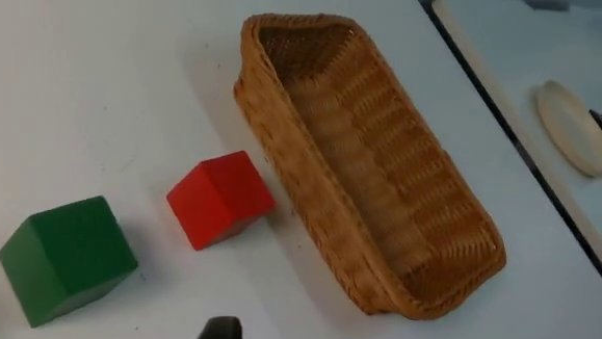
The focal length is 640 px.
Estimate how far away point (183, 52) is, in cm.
58.4
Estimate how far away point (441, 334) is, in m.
0.595
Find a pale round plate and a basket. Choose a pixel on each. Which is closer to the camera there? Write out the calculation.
Pale round plate: pixel (566, 125), depth ~ 114.6 cm
Basket: pixel (301, 199), depth ~ 55.3 cm
Compare the depths: 55.3 < 114.6
Closer: basket
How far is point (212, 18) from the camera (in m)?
0.641
